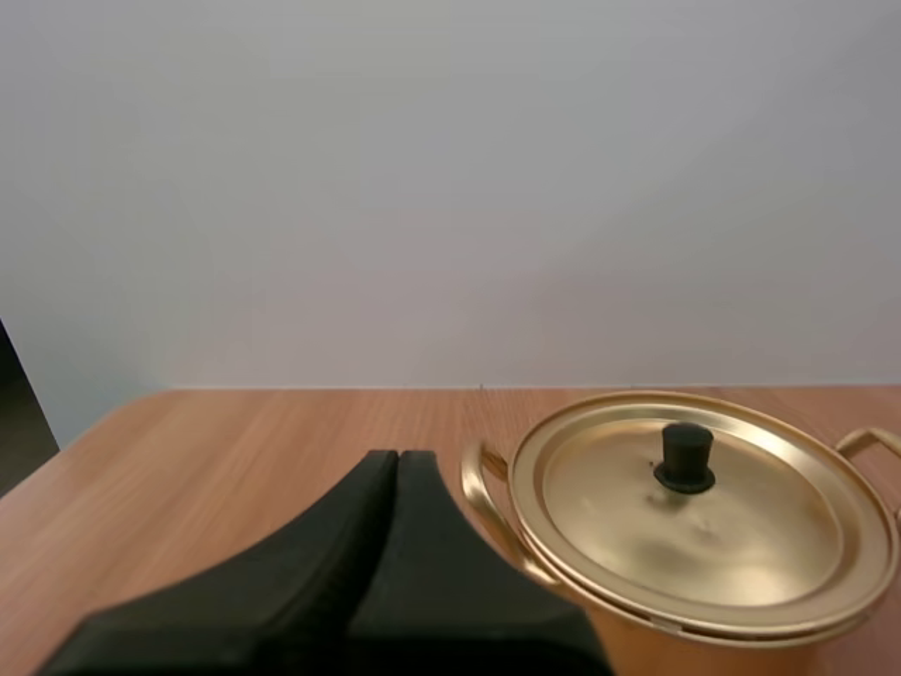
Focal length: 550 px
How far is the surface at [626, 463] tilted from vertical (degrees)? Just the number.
78
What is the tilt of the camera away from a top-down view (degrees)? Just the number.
67
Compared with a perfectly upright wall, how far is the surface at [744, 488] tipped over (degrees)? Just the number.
80
